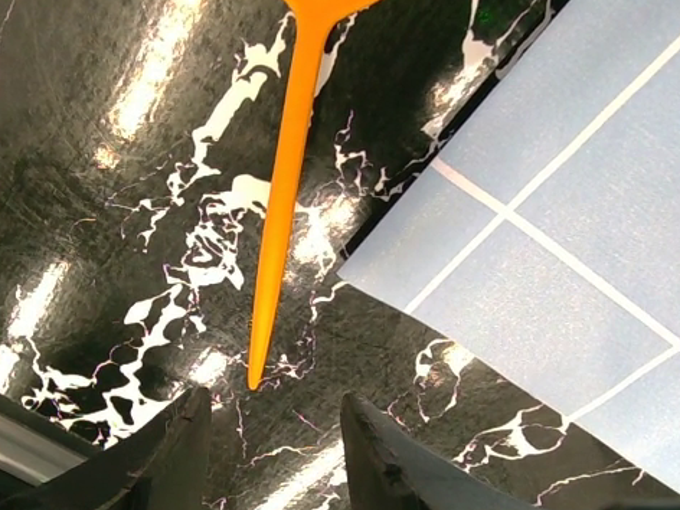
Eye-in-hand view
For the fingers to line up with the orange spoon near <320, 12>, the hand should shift 0.4 inches right.
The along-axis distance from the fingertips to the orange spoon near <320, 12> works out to 2.8 inches.
